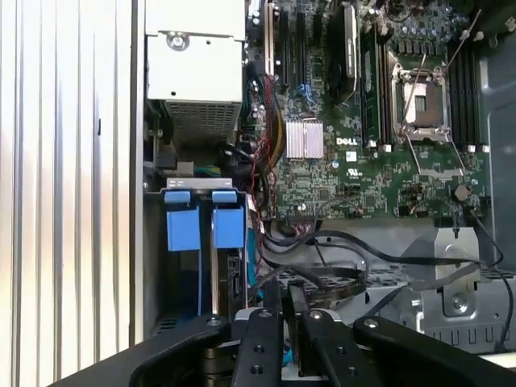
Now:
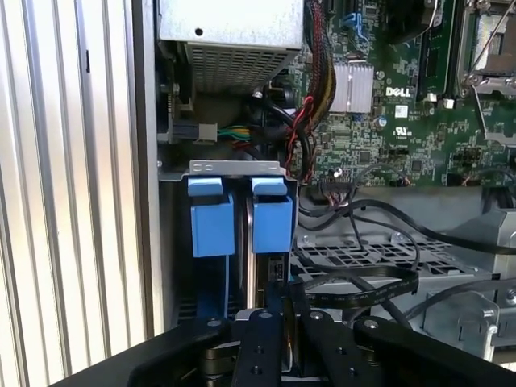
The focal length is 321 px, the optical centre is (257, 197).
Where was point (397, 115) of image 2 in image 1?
[348, 159]
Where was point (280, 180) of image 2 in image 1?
[233, 192]
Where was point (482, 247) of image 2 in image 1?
[425, 261]
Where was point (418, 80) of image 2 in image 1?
[362, 131]
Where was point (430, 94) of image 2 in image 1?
[370, 141]
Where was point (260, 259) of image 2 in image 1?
[221, 254]
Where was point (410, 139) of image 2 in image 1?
[362, 178]
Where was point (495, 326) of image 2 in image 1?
[421, 313]
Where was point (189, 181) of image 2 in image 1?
[166, 193]
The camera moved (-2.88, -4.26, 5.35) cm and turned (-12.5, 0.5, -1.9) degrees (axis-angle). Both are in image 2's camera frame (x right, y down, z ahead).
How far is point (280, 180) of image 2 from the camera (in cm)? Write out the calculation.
Match in image 1: (233, 192)
Lens distortion: small
With the camera's turn undone = (233, 192) rotated by (12.5, -0.5, 1.9) degrees = (231, 120)
Parallax in y = 120 - 180 = -60 px
Pixels from centre = 120 - 197 = -77 px
Depth = (focal length * move down - pixels from centre * move ahead) / parallax = (321 * (-4.26) - (-77) * 5.35) / (-60) = (-1367.46 - (-411.95)) / (-60) = -955.51 / (-60) = 15.9 cm
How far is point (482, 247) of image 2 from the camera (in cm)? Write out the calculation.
Match in image 1: (425, 261)
Lens distortion: small
With the camera's turn undone = (425, 261) rotated by (12.5, -0.5, 1.9) degrees = (417, 195)
Parallax in x = 417 - 482 = -65 px
Pixels from centre = 417 - 257 = 160 px
Depth = (focal length * move right - pixels from centre * move ahead) / parallax = (321 * (-2.88) - 160 * 5.35) / (-65) = (-924.48 - 856) / (-65) = -1780.48 / (-65) = 27.4 cm
